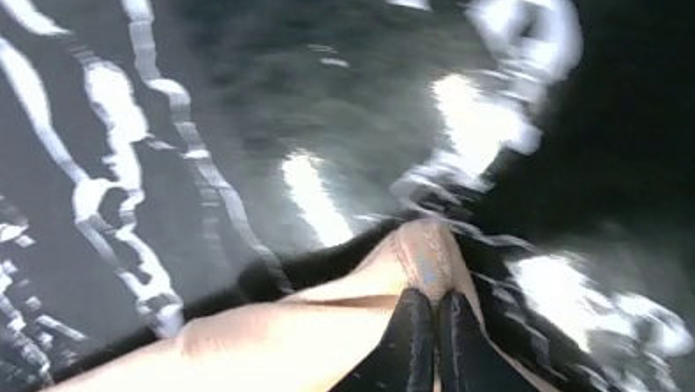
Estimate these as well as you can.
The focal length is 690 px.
the tan cloth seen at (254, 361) offset from gripper (L/R) (millimetres; count right as positive):
-50
measured depth of the tan cloth (millimetres):
189
